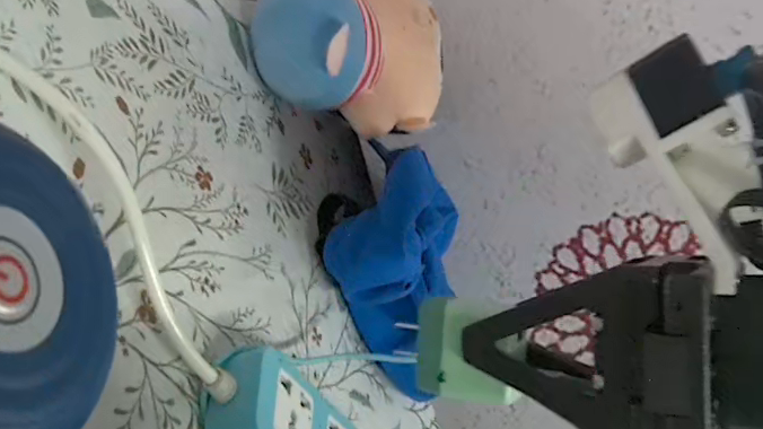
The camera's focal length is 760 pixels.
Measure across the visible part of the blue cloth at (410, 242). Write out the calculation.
Physical size ≈ 10.7 cm
Edge pixels: (352, 317), (448, 194)
Apparent size = √((448 − 352)² + (317 − 194)²) = 156 px
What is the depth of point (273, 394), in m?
0.373
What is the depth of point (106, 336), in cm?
18.0
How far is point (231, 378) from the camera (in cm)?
37.0
